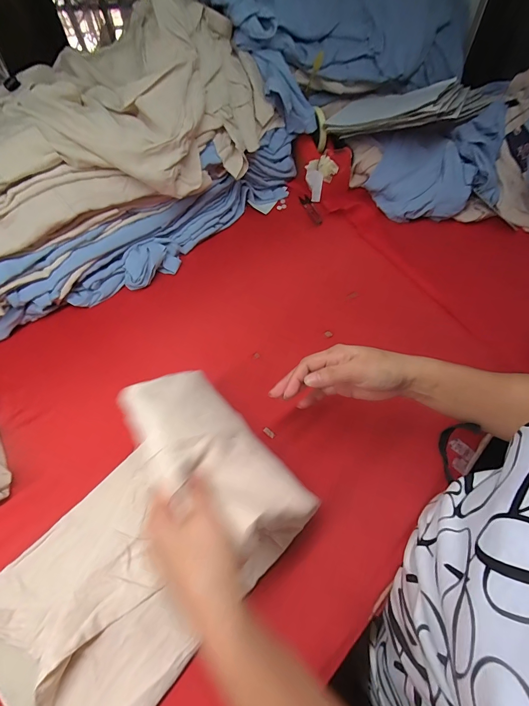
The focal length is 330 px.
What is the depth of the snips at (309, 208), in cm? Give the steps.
Opposite edges: (301, 196), (320, 225)
True size ~ 7.3 cm
Size in pixels = sqrt((320 - 301)**2 + (225 - 196)**2) = 35 px
Distance from the camera = focal length * true size / size in pixels = 330 * 7.3 / 35 = 68.8 cm
